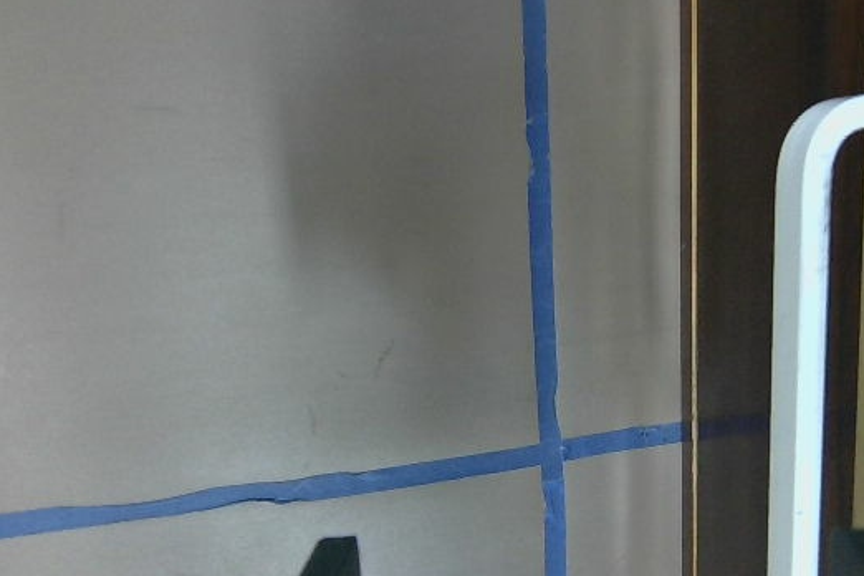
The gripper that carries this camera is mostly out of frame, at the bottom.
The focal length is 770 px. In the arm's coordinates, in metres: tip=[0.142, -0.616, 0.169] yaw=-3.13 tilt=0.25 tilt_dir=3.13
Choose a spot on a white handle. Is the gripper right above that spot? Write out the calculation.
White handle: at (826, 126)
Where the gripper would land: (461, 365)
Error right in the image ≈ 0.063 m
Error up in the image ≈ 0.087 m
Image right, in the arm's axes = (cos(yaw), sin(yaw)) = (cos(-3.13), sin(-3.13)) = (-1.000, -0.012)
Image up, in the arm's axes = (-sin(yaw), cos(yaw)) = (0.012, -1.000)
Move = error right × image right + error up × image up = 0.063 × (-1.000, -0.012) + 0.087 × (0.012, -1.000) = (-0.062, -0.088) m
New position = tip + move = (0.142, -0.616) + (-0.062, -0.088) = (0.080, -0.704) m
Length of the move = √((-0.062)² + (-0.088)²) = 0.108 m
Lined up (within 0.02 m)? 0.108 ≥ 0.02, so no
